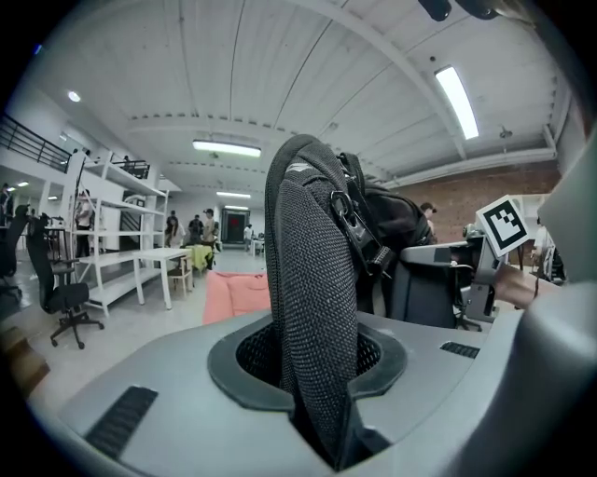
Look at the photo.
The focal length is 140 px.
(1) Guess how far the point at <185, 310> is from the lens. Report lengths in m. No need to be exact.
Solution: 1.5 m
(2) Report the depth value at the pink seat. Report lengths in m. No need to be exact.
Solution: 0.8 m
